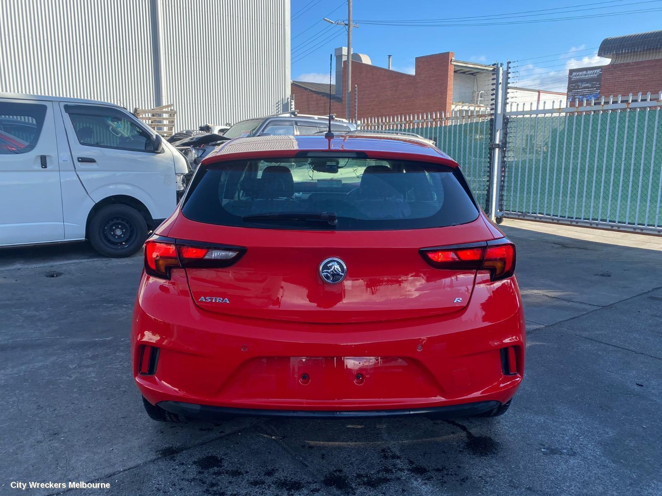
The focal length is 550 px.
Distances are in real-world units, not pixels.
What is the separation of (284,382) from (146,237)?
574 centimetres

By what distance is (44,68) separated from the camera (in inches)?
666

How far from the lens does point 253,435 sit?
3.04m

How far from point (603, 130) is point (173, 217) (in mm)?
8724

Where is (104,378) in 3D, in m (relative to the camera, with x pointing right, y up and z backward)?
(-1.53, -0.88, -3.71)

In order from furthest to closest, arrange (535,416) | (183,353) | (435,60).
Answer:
(435,60)
(535,416)
(183,353)

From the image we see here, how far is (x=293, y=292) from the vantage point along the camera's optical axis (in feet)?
7.82

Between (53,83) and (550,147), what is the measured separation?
14859 millimetres

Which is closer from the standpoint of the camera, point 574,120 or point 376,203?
point 376,203

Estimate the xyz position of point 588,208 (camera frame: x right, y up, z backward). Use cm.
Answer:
(456, 71, -974)

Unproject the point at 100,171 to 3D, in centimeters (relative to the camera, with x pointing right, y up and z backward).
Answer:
(-290, 96, -691)

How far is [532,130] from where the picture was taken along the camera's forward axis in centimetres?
1045

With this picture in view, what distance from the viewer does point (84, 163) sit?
677 centimetres

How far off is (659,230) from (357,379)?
8.36 m

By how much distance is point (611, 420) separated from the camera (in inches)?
128

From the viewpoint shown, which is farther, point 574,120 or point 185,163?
point 574,120

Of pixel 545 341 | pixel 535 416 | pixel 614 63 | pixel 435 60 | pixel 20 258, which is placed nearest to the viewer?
pixel 535 416

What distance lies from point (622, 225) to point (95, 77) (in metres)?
16.1

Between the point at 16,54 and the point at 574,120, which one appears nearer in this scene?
the point at 574,120

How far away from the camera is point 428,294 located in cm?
241

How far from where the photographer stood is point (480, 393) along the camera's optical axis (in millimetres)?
2500

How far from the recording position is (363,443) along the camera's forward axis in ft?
9.76

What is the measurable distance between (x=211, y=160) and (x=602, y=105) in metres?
8.48
